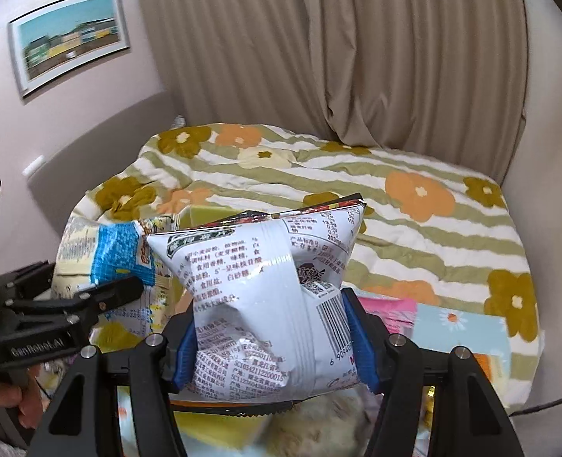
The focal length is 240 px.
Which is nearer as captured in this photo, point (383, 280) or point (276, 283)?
point (276, 283)

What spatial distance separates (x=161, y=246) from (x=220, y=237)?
1.08 inches

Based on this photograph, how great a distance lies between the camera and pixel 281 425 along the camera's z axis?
0.701 ft

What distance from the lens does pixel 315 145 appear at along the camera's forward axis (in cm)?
114.3

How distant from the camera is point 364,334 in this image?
7.6 centimetres

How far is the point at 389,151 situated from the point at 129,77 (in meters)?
1.544

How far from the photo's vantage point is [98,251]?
13.6cm

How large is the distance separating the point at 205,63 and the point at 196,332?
1.507m

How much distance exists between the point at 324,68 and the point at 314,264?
113.0 cm

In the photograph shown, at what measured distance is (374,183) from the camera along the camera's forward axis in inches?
33.80

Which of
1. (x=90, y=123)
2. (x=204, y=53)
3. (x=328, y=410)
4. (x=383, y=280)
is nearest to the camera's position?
(x=328, y=410)

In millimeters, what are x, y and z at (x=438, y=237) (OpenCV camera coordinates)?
(515, 28, 662)

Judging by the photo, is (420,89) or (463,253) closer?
(463,253)

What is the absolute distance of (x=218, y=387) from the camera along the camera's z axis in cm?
6.8

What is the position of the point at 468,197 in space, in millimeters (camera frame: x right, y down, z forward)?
(761, -129, 747)

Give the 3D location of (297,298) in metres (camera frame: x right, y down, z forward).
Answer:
(0.005, 0.023, 0.076)

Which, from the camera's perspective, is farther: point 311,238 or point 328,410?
point 328,410

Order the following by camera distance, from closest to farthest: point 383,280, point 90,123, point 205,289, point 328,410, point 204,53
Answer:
point 205,289, point 328,410, point 383,280, point 90,123, point 204,53

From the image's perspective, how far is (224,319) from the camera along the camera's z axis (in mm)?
74

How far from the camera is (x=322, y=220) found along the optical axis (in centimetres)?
9.7

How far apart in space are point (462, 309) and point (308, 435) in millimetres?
535

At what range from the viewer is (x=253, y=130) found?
1.220 meters

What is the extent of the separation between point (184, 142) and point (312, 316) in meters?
1.232
